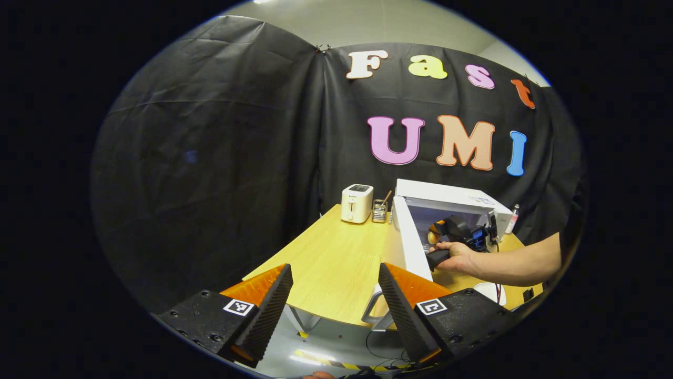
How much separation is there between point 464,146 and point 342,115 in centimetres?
70.2

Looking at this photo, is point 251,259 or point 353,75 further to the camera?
point 353,75

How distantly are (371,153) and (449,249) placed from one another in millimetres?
714

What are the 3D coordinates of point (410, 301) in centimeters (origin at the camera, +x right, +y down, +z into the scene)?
(4.6, 7.6, 7.6)

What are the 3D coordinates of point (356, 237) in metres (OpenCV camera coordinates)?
(0.078, 0.194, 0.628)

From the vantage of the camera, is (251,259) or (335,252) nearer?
(335,252)

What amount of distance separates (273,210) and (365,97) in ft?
2.728

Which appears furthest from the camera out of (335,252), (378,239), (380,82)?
(380,82)

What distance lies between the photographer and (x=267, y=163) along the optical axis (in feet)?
2.149

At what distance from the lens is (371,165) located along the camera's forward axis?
35.60 inches

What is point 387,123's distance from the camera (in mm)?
789

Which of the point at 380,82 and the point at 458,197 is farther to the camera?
the point at 380,82

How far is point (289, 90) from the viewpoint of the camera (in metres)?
0.650

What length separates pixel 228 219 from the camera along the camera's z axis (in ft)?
1.722

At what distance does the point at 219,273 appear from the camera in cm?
47.7

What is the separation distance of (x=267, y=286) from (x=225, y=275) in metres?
0.655

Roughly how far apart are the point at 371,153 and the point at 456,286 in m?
0.808

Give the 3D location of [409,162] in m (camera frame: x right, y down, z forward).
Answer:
(0.381, -0.179, 0.804)

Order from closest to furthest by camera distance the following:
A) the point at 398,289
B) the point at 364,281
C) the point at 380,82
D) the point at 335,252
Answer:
the point at 398,289, the point at 364,281, the point at 335,252, the point at 380,82

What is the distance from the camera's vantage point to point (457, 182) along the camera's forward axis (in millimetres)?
716

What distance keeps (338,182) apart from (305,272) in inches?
26.91

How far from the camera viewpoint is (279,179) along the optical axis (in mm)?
724

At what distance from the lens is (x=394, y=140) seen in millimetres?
808
